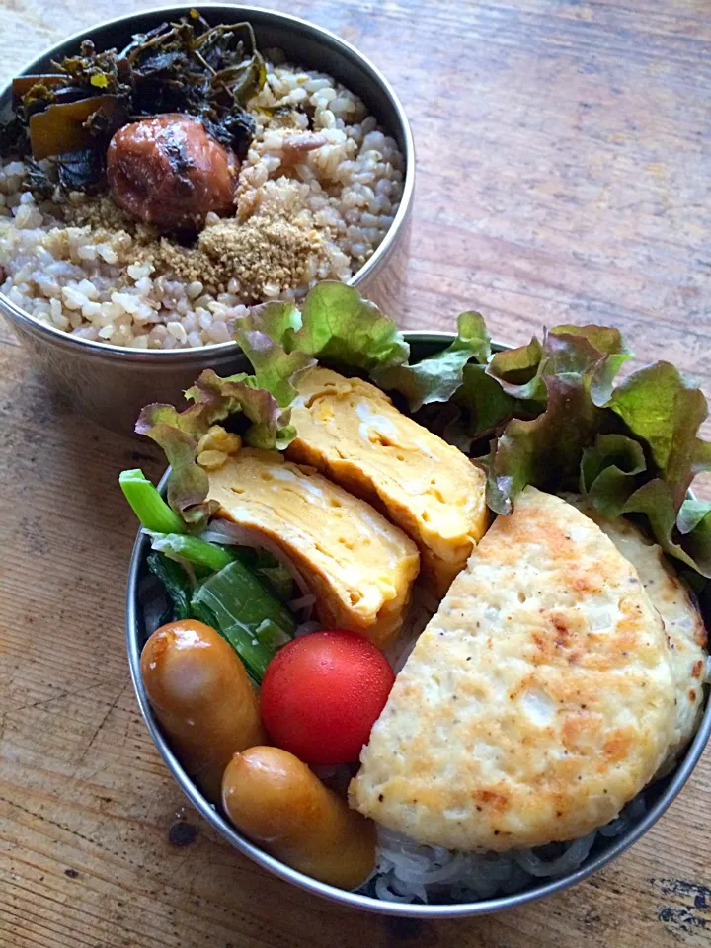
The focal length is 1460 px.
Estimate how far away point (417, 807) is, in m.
0.28
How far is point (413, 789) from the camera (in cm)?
28.4
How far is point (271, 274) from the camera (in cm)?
36.7
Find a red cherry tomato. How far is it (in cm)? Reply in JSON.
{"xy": [325, 695], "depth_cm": 29.3}
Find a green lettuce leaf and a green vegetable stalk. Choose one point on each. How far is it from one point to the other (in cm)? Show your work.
Green lettuce leaf: pixel (560, 415), depth ≈ 31.8 cm
Green vegetable stalk: pixel (245, 614), depth ≈ 31.0 cm
Gap across the image ≈ 8.0 cm
Depth gap = 31.8 - 31.0 = 0.8 cm
Distance = sqrt(gap across the image^2 + depth gap^2) = sqrt(8.0^2 + 0.8^2) = 8.0 cm
